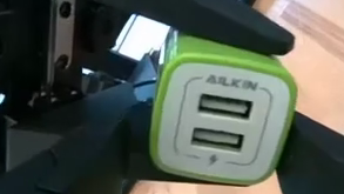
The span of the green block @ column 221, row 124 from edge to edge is 3.2 centimeters.
